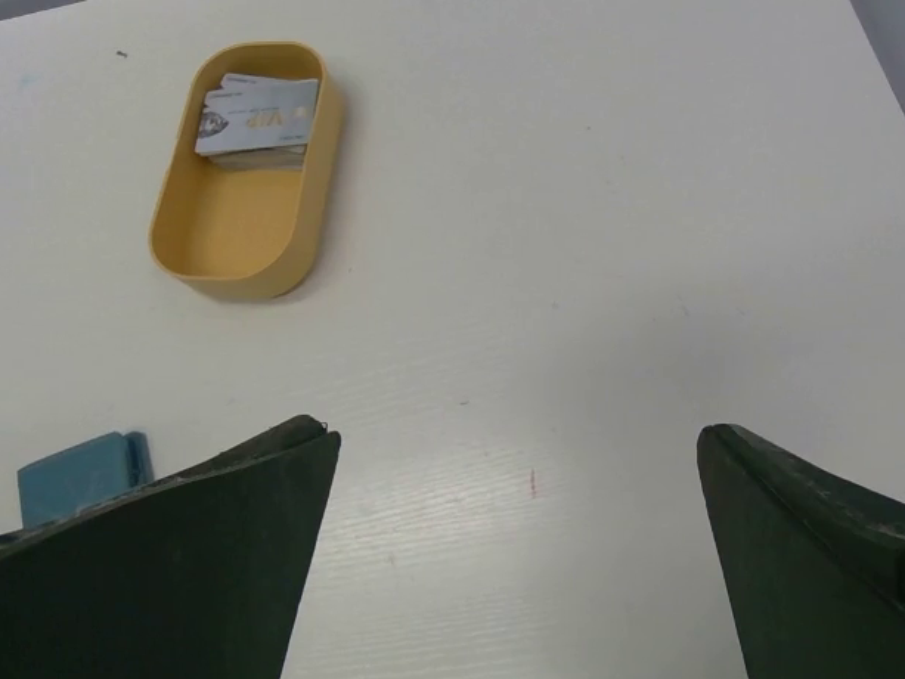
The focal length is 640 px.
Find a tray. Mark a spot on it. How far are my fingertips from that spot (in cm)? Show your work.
Where the fingertips would meet: at (512, 430), depth ≈ 14.9 cm
Tray: at (236, 279), depth ≈ 40.4 cm
Ahead = object depth − fingertip depth = 40.4 − 14.9 = 25.5 cm
Right of the fingertips ≈ -18.0 cm
Down from the fingertips ≈ -6.4 cm
Total distance = √(ahead² + right² + down²) = √(25.5² + (-18.0)² + (-6.4)²) = 31.9 cm
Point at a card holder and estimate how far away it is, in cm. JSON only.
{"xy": [80, 477], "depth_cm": 39.2}
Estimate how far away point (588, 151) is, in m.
0.45
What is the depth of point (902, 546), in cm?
7.2
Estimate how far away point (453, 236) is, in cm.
44.1
